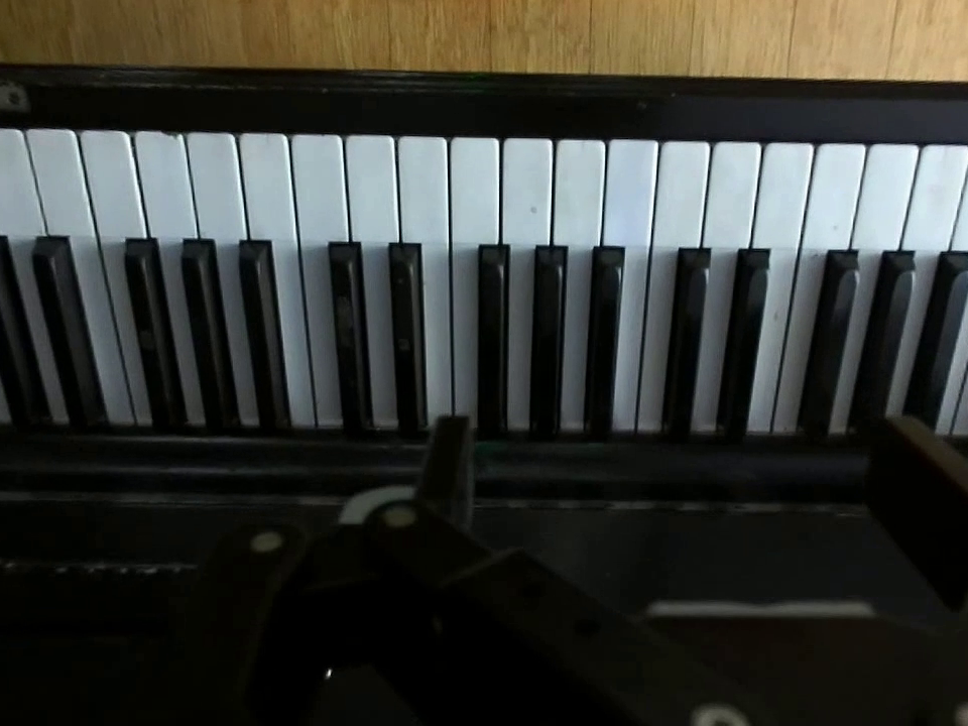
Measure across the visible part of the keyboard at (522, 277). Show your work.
Actual size ≈ 17.6 cm
Endpoints: (519, 437), (526, 77)
Size in the image = √((526 − 519)² + (437 − 77)²) = 360 px
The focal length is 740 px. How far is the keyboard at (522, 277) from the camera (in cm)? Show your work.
Depth = focal length × actual size ÷ size in the image = 740 × 17.6 ÷ 360 = 36.2 cm
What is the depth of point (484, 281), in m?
0.348
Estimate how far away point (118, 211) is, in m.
0.343
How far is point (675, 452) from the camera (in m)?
0.370
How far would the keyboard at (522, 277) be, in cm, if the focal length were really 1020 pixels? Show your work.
Depth = focal length × actual size ÷ size in the image = 1020 × 17.6 ÷ 360 = 49.9 cm
